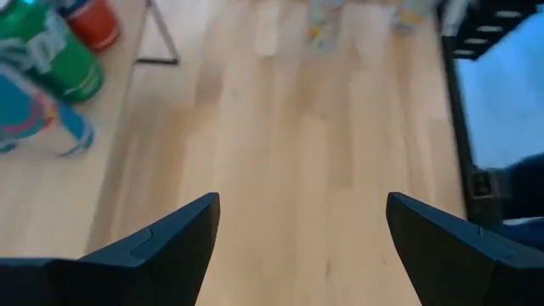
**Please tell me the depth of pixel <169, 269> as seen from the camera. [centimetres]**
6.8 cm

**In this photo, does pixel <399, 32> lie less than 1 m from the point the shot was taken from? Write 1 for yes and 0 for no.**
1

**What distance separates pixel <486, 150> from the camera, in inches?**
54.2 in

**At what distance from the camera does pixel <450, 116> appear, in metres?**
0.506 m

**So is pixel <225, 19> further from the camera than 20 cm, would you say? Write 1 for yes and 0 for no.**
1

